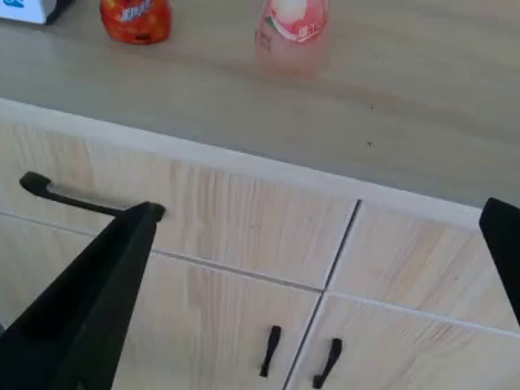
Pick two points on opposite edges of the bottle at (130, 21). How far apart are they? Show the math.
Physical span ≈ 6.0 cm
Edges: (102, 21), (170, 21)
Span in pixels = 170 − 102 = 68 px
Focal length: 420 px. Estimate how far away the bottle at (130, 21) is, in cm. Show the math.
Distance from the camera = focal length × physical span ÷ span in pixels = 420 × 6.0 ÷ 68 = 37.1 cm
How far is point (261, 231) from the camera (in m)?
0.368
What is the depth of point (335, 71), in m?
0.403
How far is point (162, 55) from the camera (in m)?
0.380
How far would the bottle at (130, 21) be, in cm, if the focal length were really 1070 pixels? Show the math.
Distance from the camera = focal length × physical span ÷ span in pixels = 1070 × 6.0 ÷ 68 = 94.4 cm
